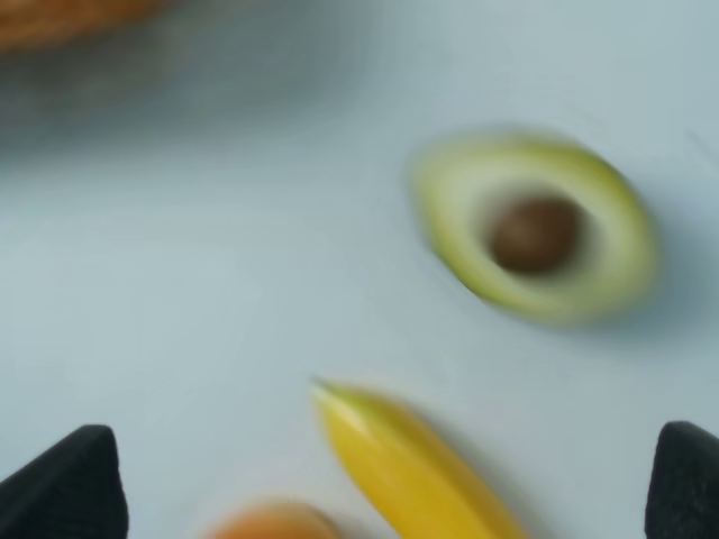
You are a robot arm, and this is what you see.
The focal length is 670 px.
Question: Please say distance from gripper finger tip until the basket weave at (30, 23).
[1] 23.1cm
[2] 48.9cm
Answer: [1] 23.1cm

